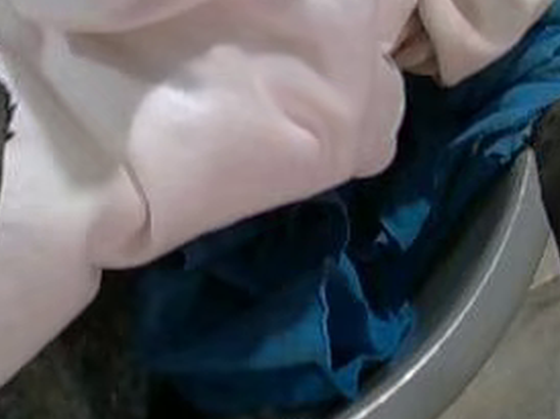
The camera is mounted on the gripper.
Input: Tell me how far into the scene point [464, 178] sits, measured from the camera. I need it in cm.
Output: 26.6 cm.
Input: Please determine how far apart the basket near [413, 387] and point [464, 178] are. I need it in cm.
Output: Around 6.9 cm, point to point.
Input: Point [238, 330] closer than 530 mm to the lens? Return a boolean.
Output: true
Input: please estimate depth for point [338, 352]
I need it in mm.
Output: Depth: 247 mm.
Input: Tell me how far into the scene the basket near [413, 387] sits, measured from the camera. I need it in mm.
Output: The basket near [413, 387] sits about 234 mm away.
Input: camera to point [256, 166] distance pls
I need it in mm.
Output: I'd estimate 179 mm.
